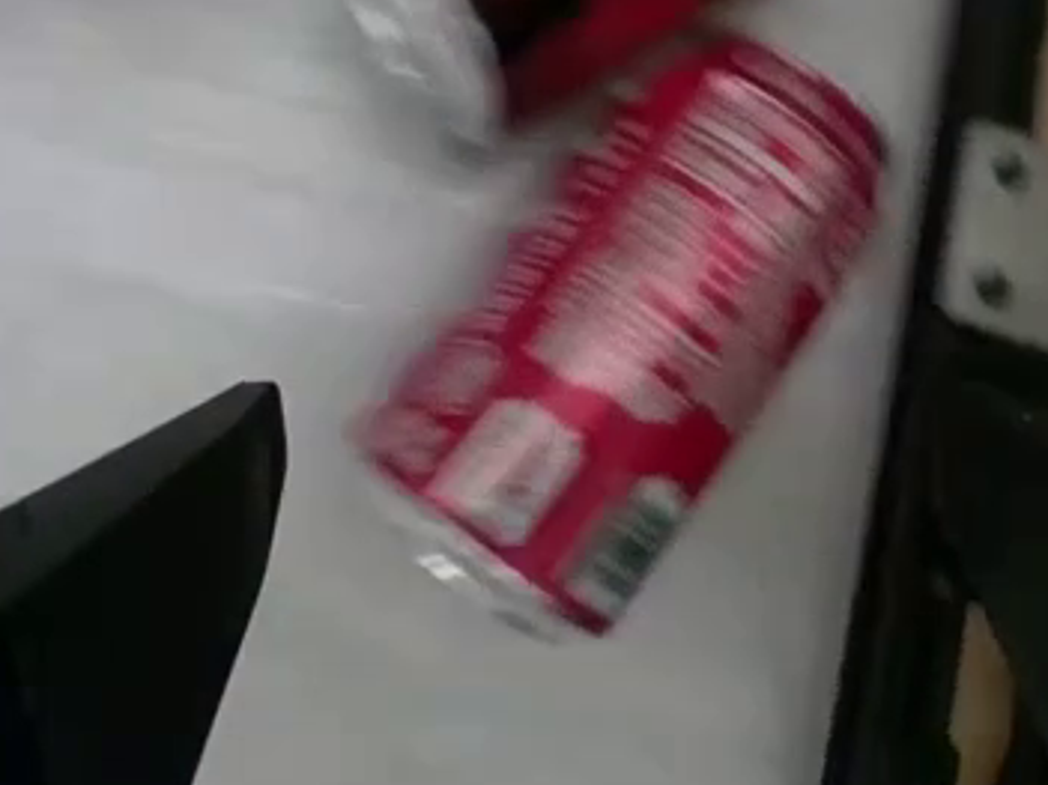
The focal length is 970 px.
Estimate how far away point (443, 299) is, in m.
0.24
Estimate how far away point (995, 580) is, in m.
0.10
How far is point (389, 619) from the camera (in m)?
0.23
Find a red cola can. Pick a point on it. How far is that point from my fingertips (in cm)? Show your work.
Where the fingertips would meet: at (622, 434), depth ≈ 10.9 cm
Red cola can: at (547, 437), depth ≈ 17.6 cm
Forward = object depth − fingertip depth = 17.6 − 10.9 = 6.7 cm
Right of the fingertips ≈ -0.7 cm
Down from the fingertips ≈ 1.2 cm
Straight-line distance = √(forward² + right² + down²) = √(6.7² + (-0.7)² + 1.2²) = 6.8 cm
